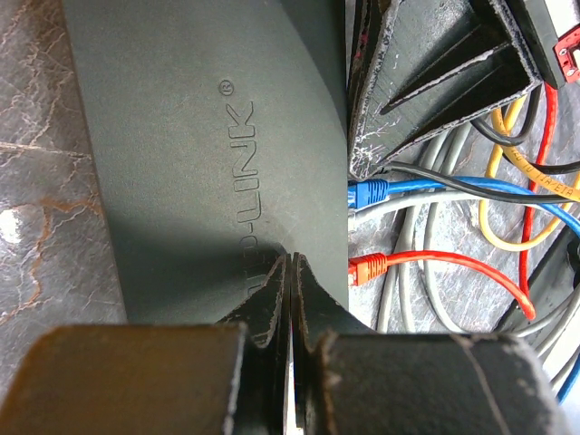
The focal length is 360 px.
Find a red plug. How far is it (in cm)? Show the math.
Position in the image: (365, 267)
Opposite edges: (364, 255), (369, 279)
Apparent size = √((369 − 364)² + (279 − 255)²) = 25 px
Actual size ≈ 1.3 cm
Depth = focal length × actual size / apparent size = 360 × 1.3 / 25 = 18.7 cm
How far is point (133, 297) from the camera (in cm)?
13.2
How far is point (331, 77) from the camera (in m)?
0.145
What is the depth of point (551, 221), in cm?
31.3
